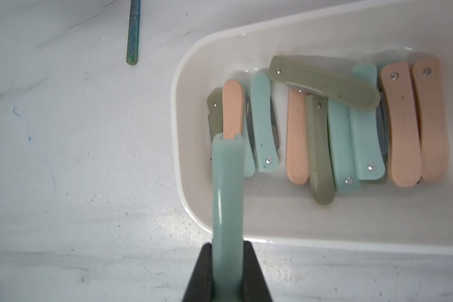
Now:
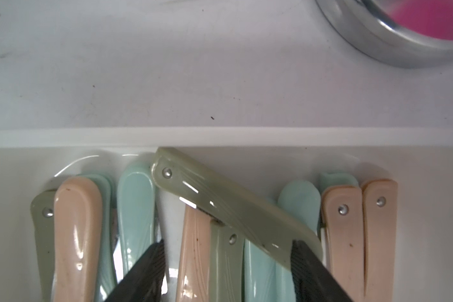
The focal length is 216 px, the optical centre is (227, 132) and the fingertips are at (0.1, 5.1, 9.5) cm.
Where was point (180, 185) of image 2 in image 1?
[286, 76]
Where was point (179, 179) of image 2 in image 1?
[286, 72]
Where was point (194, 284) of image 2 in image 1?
[296, 137]
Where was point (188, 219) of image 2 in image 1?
[290, 99]
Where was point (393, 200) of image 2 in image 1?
[437, 69]
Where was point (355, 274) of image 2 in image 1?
[409, 116]
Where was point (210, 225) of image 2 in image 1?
[304, 99]
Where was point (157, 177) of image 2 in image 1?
[272, 74]
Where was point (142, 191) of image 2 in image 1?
[263, 87]
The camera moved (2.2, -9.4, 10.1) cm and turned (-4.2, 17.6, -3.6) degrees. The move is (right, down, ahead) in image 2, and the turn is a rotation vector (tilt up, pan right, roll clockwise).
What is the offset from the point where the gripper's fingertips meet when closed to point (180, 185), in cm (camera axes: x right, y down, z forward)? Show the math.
In image 1: (286, 76)
Lens distortion: small, but non-square pixels can throw off triangulation
Estimated depth ≈ 12.1 cm
Right of the camera ≈ -2.6 cm
Down from the camera ≈ 2.8 cm
From the fingertips = (right, down, depth) - fingertips = (-2.6, 2.8, 12.1) - (0.1, 5.1, 9.5) = (-2.7, -2.3, 2.6) cm
Between the fingers? no
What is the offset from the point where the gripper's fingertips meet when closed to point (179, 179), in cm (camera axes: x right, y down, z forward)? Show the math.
In image 1: (286, 72)
Lens distortion: small, but non-square pixels can throw off triangulation
Estimated depth ≈ 12.1 cm
Right of the camera ≈ -2.6 cm
Down from the camera ≈ 2.5 cm
From the fingertips = (right, down, depth) - fingertips = (-2.6, 2.5, 12.1) - (0.1, 5.1, 9.5) = (-2.7, -2.6, 2.6) cm
Between the fingers? no
